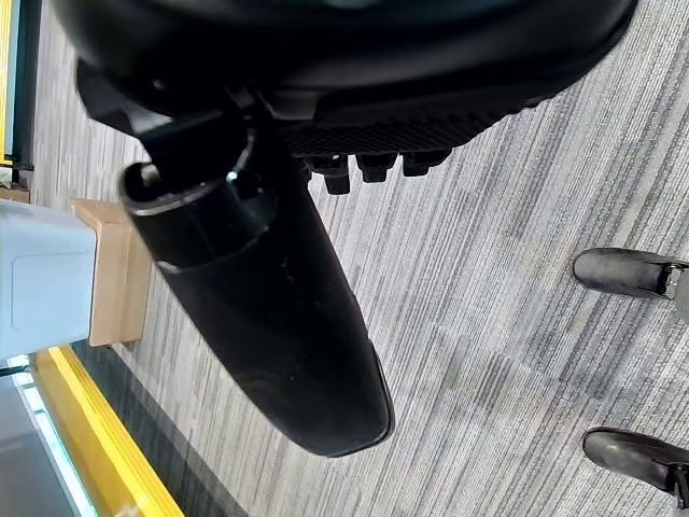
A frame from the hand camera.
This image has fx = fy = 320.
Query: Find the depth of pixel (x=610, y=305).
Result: 519 mm
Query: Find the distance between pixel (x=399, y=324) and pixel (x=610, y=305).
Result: 368 mm
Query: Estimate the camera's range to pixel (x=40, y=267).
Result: 1057 mm
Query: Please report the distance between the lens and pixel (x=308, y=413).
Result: 88 mm
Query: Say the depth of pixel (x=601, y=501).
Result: 525 mm
